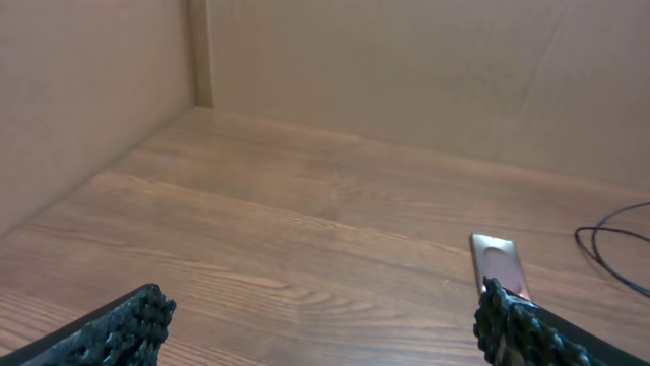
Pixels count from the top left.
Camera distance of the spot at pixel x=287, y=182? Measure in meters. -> 0.715
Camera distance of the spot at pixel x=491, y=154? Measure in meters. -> 0.878
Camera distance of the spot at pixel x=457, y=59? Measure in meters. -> 0.774
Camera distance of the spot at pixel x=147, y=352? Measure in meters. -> 0.086
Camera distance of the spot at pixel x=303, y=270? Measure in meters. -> 0.524
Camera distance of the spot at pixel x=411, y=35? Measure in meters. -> 0.769
